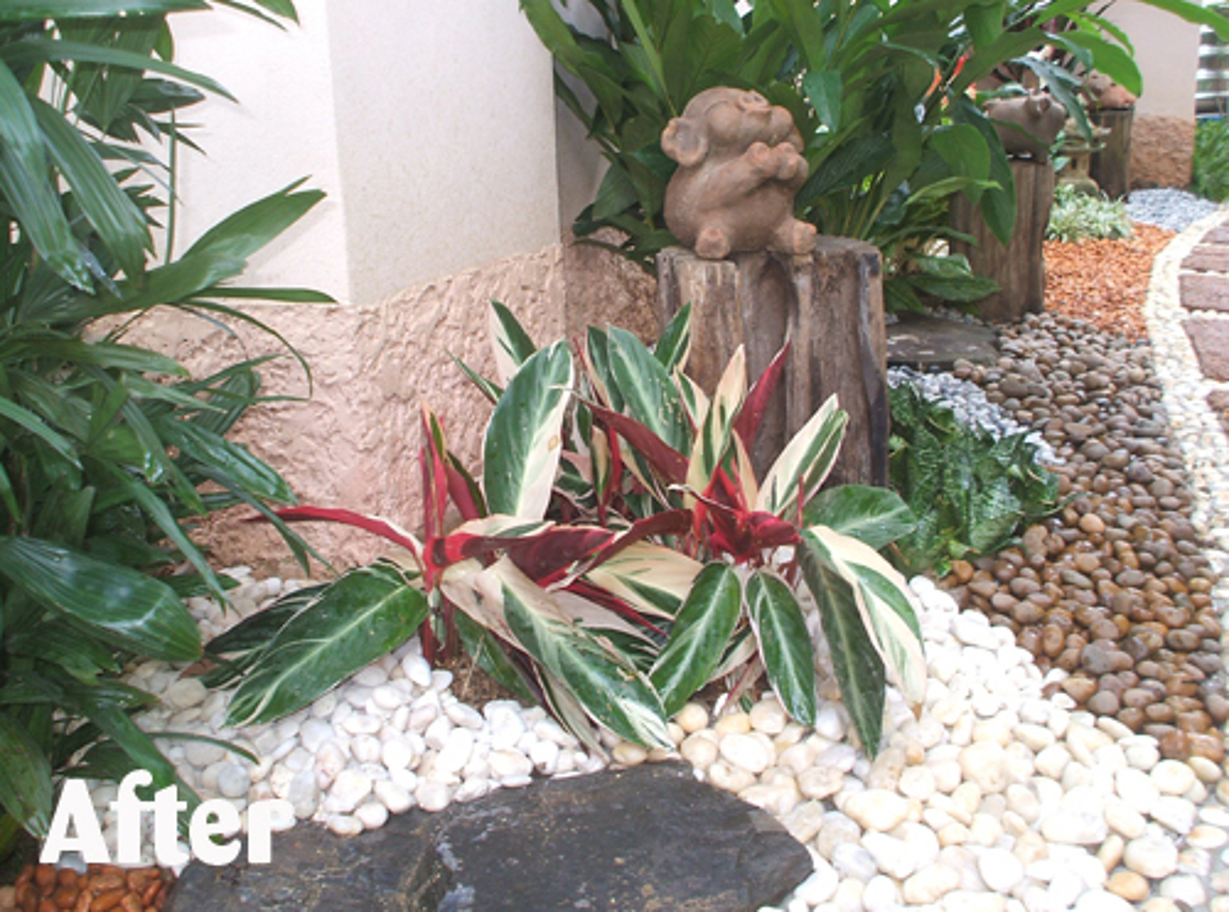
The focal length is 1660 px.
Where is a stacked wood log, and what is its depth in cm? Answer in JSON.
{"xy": [812, 328], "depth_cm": 193.2}
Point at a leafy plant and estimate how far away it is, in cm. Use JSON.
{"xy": [613, 556], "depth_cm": 164.2}
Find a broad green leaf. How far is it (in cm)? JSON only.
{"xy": [846, 647], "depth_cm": 157.8}
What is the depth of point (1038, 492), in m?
2.040
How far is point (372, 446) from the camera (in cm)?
177.6
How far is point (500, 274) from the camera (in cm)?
204.3
